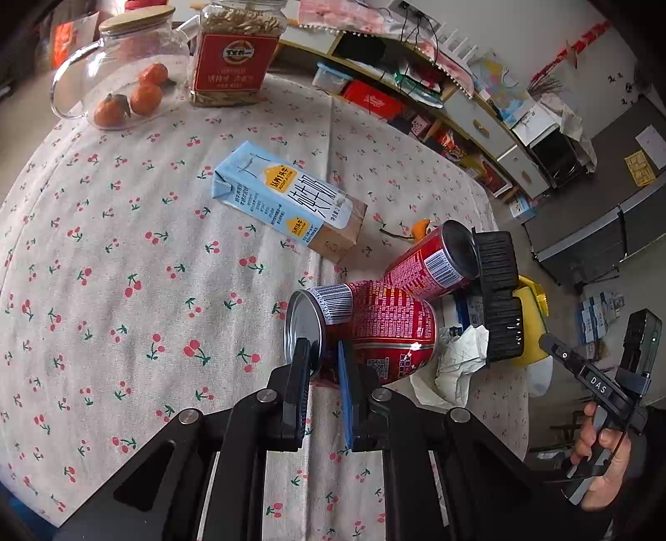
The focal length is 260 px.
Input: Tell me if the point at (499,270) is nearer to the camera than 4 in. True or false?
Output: false
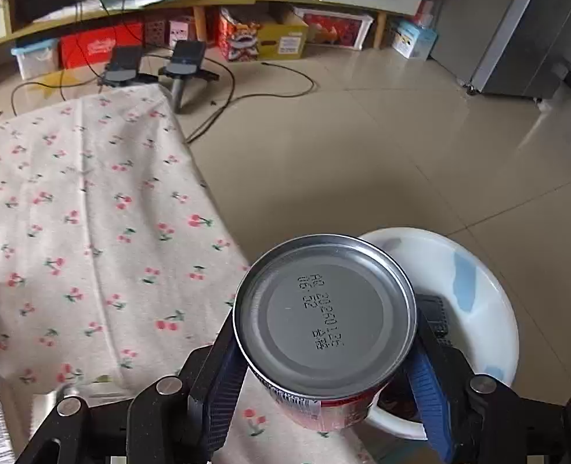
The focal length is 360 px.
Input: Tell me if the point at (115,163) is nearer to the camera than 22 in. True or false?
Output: true
